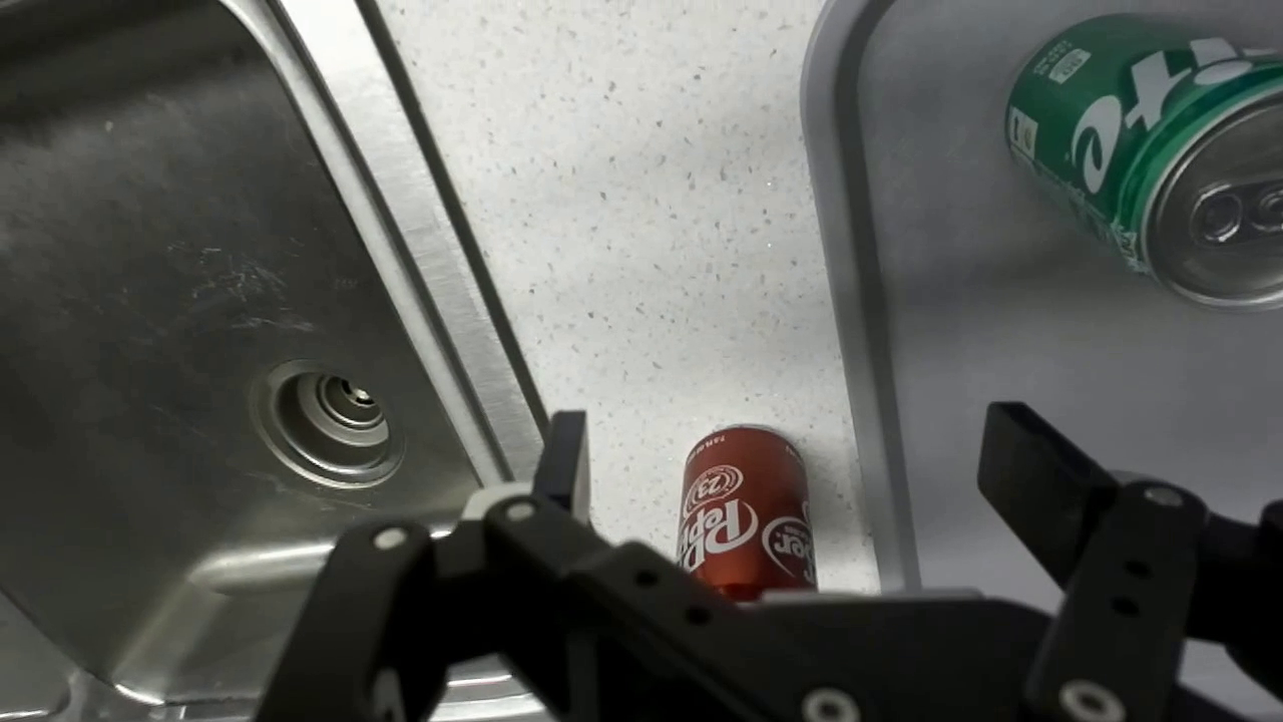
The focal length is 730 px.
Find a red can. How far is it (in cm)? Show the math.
Location: (746, 500)
Endpoints: (679, 520), (807, 506)
Size in pixels = sqrt((807 - 679)^2 + (520 - 506)^2) = 129 px
Physical size: about 5.3 cm
Depth = focal length * physical size / size in pixels = 730 * 5.3 / 129 = 30.0 cm
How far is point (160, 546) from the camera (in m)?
0.583
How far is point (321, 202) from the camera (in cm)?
44.2
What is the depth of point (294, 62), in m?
0.276
